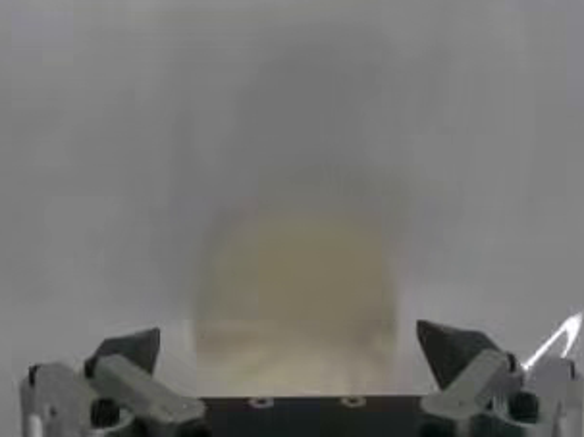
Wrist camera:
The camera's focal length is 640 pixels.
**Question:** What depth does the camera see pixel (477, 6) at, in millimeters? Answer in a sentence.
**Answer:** The estimated depth of pixel (477, 6) from the camera is 259 mm.

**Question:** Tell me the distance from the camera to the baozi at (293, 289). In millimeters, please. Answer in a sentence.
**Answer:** The estimated depth of the baozi at (293, 289) from the camera is 251 mm.

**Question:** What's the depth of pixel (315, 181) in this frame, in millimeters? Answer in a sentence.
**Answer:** The estimated depth of pixel (315, 181) from the camera is 250 mm.

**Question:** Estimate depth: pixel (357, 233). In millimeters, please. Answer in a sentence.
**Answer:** Pixel (357, 233) has a depth from the camera of 257 mm.

